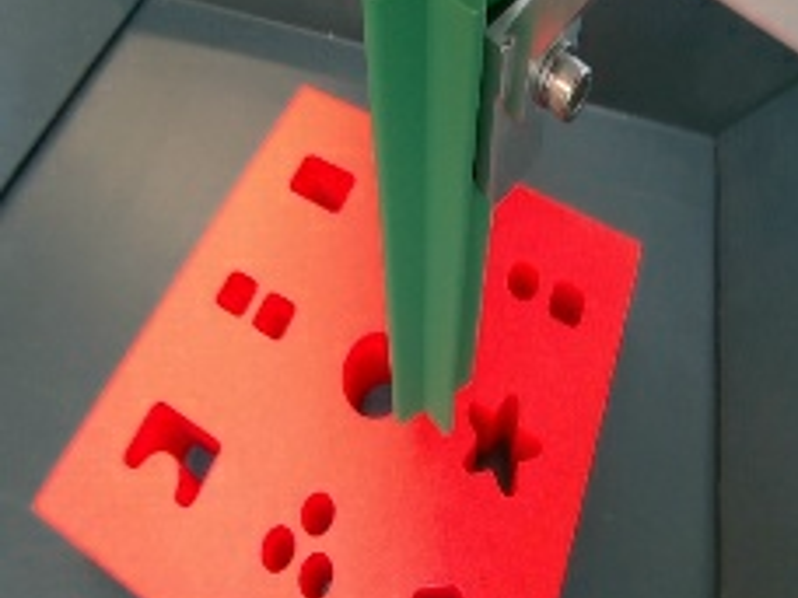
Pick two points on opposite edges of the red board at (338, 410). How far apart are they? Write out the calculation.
Physical size ≈ 23.0 cm
Edges: (148, 321), (576, 521)
Apparent size = √((576 - 148)² + (521 - 321)²) = 472 px
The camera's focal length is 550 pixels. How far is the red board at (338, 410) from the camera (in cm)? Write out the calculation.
Distance from the camera = focal length × physical size / apparent size = 550 × 23.0 / 472 = 26.8 cm
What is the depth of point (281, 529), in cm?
24.7
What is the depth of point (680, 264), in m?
0.363
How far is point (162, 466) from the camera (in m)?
0.257
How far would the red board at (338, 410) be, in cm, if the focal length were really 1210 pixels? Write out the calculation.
Distance from the camera = focal length × physical size / apparent size = 1210 × 23.0 / 472 = 59.0 cm
